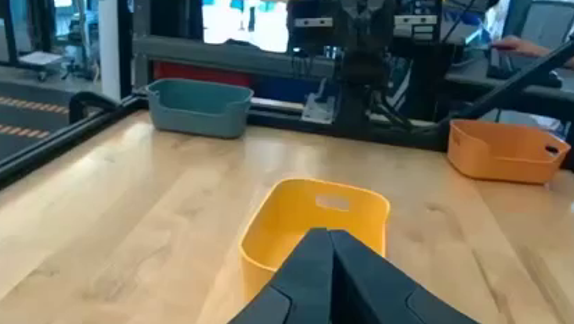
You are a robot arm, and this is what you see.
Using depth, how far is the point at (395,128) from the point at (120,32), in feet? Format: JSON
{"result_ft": 7.2}
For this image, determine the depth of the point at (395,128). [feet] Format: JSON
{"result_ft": 2.4}
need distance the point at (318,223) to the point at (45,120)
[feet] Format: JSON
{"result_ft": 10.6}
